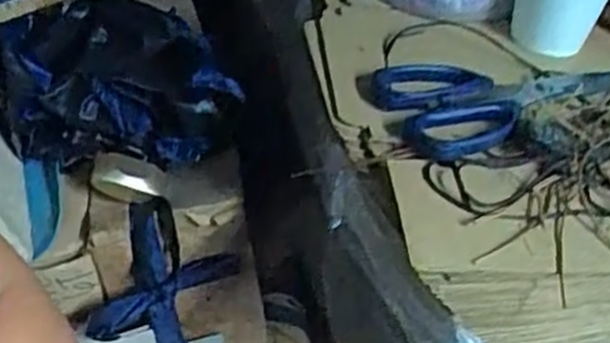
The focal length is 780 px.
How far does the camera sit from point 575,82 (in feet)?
1.651

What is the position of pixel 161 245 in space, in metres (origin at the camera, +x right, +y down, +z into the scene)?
(-0.100, 0.052, 0.537)

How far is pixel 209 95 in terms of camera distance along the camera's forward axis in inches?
21.22

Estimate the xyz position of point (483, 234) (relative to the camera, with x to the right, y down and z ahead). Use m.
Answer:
(0.090, 0.032, 0.396)

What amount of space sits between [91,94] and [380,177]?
0.211 meters

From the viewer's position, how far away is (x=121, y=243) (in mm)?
516

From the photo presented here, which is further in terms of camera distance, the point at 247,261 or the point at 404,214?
the point at 247,261

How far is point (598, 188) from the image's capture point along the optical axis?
427mm

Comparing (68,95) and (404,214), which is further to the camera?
(68,95)

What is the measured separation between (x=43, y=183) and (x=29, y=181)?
11 millimetres

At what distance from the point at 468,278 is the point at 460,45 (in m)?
0.203

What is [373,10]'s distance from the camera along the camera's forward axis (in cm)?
54.6

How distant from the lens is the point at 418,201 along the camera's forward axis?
1.362ft

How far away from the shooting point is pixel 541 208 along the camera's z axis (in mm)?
413

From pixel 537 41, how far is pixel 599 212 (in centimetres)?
16.4

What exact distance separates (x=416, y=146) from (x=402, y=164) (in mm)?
16

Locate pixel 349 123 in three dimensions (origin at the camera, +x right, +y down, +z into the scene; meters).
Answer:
(0.026, -0.028, 0.454)

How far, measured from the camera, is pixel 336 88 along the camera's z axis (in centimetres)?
46.2

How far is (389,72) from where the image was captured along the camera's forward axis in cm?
48.5

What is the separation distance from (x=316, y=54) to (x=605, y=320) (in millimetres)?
242
